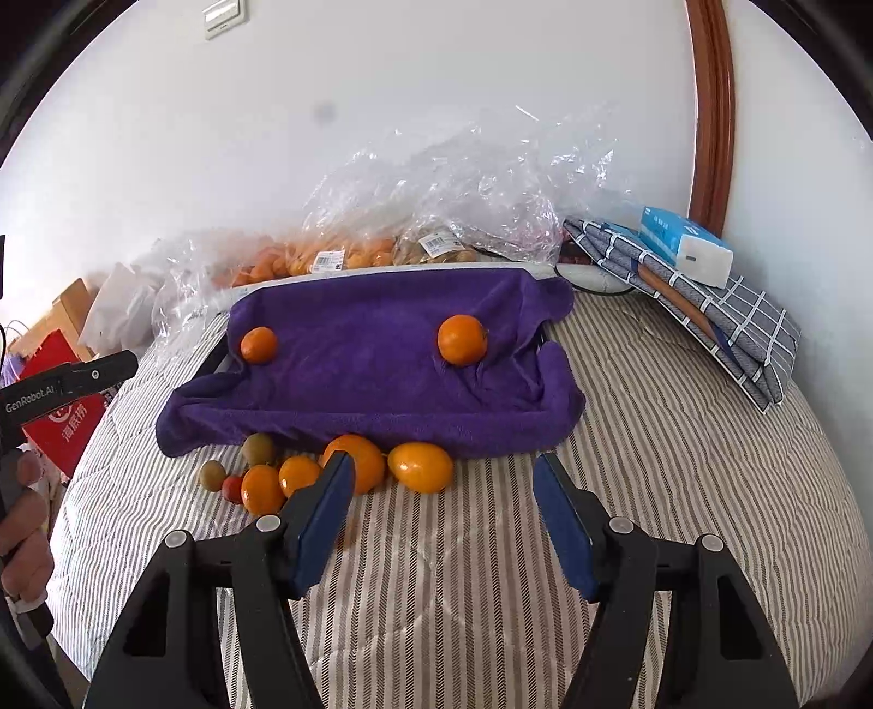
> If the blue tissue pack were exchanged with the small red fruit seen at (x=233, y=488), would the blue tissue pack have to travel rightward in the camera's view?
no
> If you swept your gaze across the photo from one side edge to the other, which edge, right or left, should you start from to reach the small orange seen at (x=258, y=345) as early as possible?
left
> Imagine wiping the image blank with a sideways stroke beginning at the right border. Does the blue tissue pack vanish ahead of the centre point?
yes
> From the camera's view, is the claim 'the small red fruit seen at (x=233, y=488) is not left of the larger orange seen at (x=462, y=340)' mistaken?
yes
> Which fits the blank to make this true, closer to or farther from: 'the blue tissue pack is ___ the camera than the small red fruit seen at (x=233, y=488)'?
farther from
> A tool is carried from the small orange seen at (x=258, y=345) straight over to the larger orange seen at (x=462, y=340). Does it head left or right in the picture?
right
